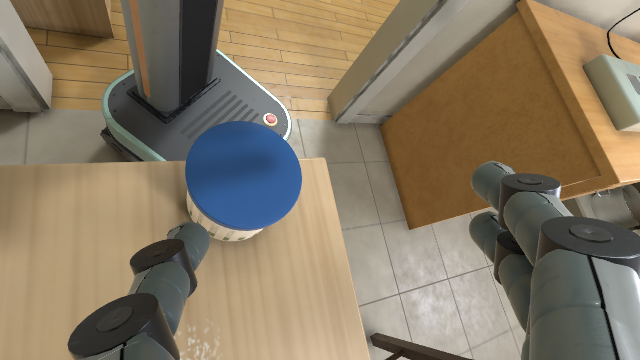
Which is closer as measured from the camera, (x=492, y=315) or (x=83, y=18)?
(x=83, y=18)

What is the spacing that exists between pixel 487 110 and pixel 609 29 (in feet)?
2.030

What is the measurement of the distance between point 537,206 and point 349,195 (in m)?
1.208

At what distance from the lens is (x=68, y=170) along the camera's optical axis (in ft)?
0.762

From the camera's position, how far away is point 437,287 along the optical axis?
4.311ft

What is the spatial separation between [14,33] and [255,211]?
37.92 inches

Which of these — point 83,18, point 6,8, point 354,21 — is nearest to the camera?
point 6,8

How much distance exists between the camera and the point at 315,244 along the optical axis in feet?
0.979

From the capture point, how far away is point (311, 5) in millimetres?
1610

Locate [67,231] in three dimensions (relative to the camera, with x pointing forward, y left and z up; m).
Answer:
(0.219, 0.190, -0.039)

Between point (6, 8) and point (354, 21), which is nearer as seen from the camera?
point (6, 8)

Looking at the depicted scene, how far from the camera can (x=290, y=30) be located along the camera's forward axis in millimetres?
1478

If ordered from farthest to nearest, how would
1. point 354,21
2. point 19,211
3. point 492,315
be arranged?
point 354,21
point 492,315
point 19,211

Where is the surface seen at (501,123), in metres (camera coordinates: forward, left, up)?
(0.954, -0.595, 0.185)

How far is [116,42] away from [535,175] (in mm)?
1385

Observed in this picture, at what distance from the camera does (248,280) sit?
260 mm

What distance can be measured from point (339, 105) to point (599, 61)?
33.93 inches

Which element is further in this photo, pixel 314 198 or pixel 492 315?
pixel 492 315

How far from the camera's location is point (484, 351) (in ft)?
4.272

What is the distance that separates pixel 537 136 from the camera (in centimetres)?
86.4

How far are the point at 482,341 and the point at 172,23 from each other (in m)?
1.634

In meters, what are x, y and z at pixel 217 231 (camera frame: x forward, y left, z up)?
(0.231, 0.081, -0.041)

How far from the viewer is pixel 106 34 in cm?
106.3
